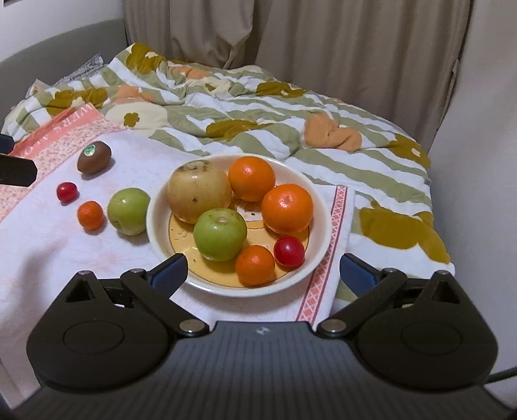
Edge to edge, how wide is the green apple?
Answer:
52 millimeters
Now determine: the stickered brown kiwi or the green apple, which is farther from the camera?
Answer:
the stickered brown kiwi
Which one is closer to the lens, the yellowish pomegranate or the white bowl, in this image?
Answer:
the yellowish pomegranate
Depth to the red cherry tomato, please.
Answer:
229 millimeters
Say the depth of the small mandarin.
Answer:
207 millimeters
